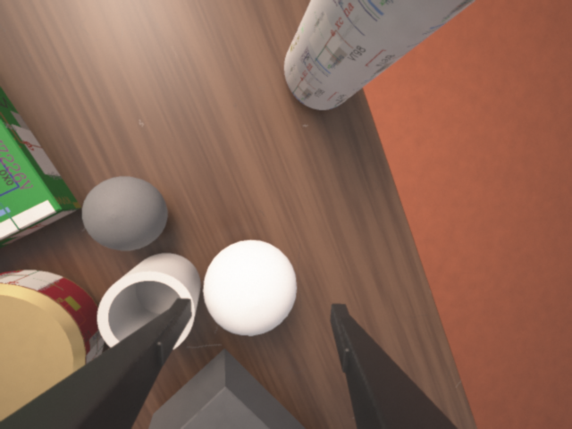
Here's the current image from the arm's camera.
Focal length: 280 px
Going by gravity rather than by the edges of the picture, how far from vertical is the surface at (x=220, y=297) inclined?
roughly 48°
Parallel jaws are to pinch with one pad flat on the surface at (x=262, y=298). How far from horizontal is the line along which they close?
roughly 81°
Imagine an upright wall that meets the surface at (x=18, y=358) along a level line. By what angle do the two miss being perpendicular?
roughly 0°
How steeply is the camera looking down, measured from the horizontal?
roughly 77°
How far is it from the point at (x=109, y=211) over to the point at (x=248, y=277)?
roughly 7.8 cm
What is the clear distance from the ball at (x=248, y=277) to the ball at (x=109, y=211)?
roughly 3.5 cm
